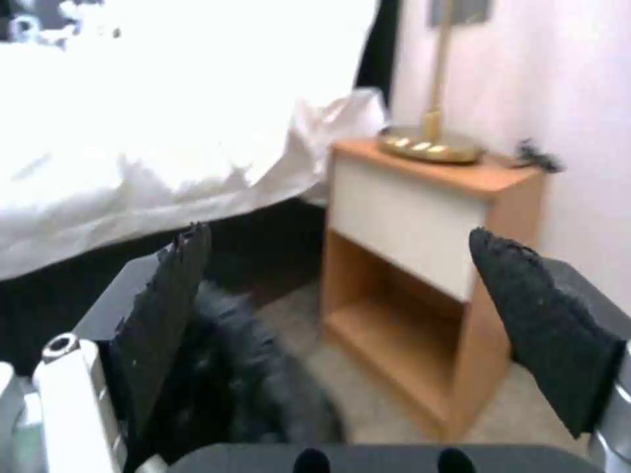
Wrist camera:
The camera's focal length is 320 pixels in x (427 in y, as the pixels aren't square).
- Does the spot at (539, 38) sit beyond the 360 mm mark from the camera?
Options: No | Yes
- Yes
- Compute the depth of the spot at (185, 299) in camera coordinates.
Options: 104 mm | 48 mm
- 104 mm
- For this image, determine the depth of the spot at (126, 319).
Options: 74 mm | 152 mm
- 74 mm
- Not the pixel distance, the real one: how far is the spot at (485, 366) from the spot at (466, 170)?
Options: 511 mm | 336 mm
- 336 mm
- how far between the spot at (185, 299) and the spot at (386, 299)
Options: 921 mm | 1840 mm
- 921 mm
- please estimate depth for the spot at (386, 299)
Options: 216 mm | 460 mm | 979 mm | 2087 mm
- 979 mm
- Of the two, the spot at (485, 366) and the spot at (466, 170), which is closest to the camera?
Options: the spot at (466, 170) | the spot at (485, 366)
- the spot at (466, 170)
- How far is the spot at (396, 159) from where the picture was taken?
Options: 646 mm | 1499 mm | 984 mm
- 646 mm
